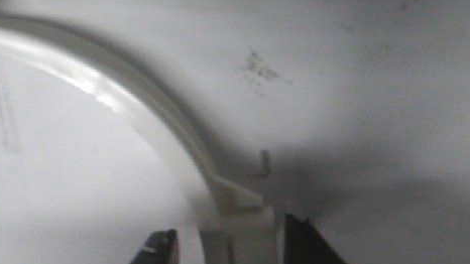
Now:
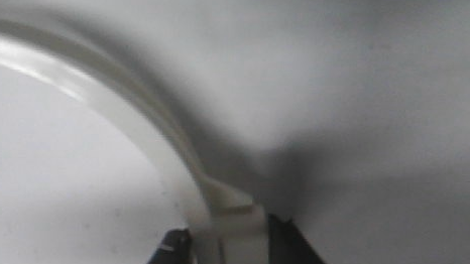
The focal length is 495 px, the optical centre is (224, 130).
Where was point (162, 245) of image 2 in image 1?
on the gripper
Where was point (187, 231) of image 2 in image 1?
on the gripper
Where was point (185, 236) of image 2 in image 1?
on the gripper
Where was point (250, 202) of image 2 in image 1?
moved
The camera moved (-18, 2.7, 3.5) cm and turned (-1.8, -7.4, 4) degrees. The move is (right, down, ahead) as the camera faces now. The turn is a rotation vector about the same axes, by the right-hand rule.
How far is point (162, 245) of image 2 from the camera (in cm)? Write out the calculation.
Match in image 1: it moves with the camera, so can't triangulate
Estimated depth ≈ 10.3 cm
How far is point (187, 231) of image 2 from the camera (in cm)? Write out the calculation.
Match in image 1: it moves with the camera, so can't triangulate
Estimated depth ≈ 11.1 cm
